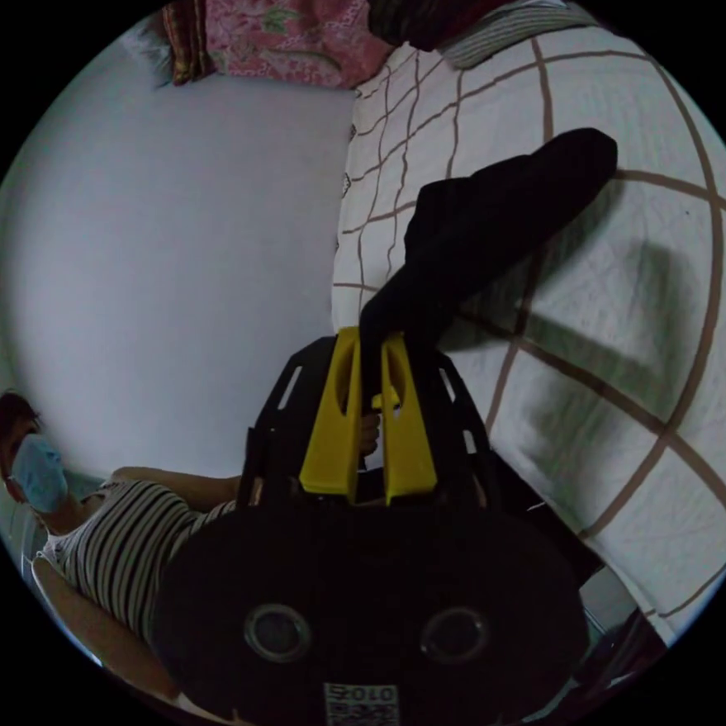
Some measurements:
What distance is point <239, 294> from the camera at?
I'd estimate 110.5 centimetres.
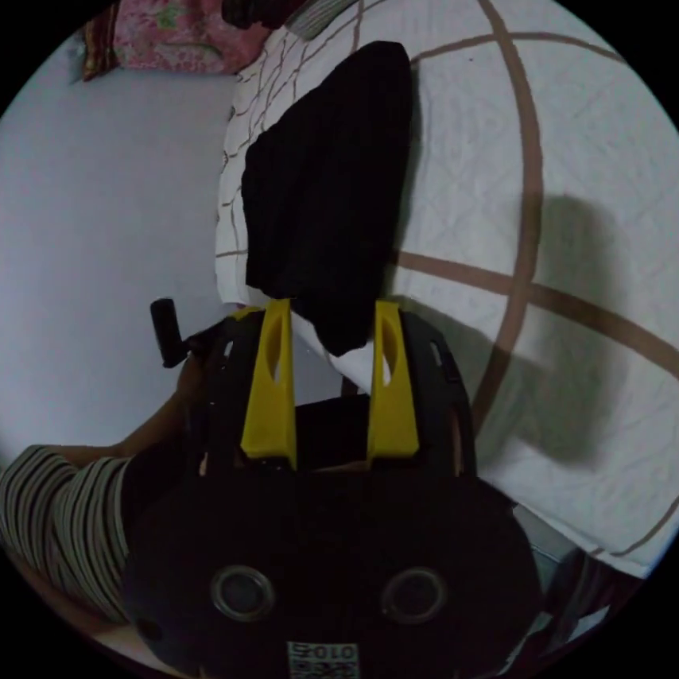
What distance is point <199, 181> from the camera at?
I'd estimate 91.5 centimetres.
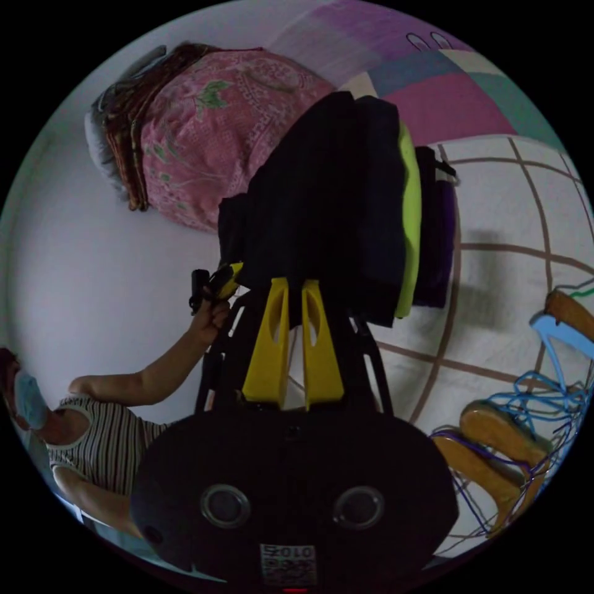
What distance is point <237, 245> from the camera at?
I'd estimate 81.4 centimetres.
